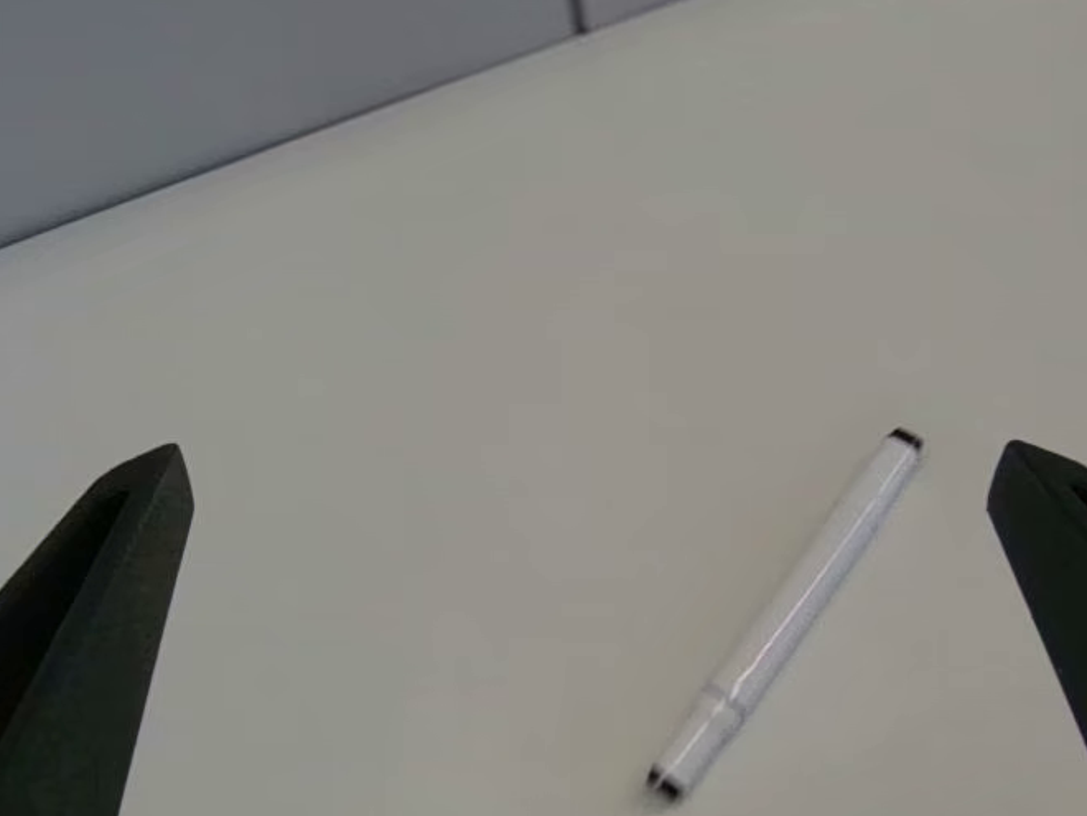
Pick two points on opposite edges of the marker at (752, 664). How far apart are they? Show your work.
Actual size ~ 15.8 cm
Opposite edges: (660, 793), (918, 437)
Size in pixels = sqrt((918 - 660)**2 + (793 - 437)**2) = 440 px
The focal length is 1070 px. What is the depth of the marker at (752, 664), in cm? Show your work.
Distance = focal length * actual size / size in pixels = 1070 * 15.8 / 440 = 38.4 cm
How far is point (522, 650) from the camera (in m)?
0.39
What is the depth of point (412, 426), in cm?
43.6
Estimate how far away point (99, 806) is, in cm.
9.0
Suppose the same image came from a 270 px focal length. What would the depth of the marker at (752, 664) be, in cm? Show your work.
Distance = focal length * actual size / size in pixels = 270 * 15.8 / 440 = 9.7 cm
